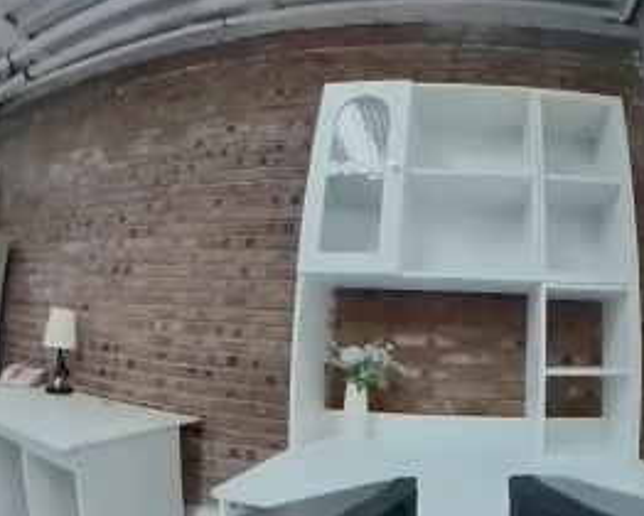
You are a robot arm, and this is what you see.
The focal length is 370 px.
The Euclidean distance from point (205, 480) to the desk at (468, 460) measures 1.13 m.
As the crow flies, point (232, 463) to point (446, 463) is 0.94 m.
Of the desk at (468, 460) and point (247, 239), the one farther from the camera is point (247, 239).
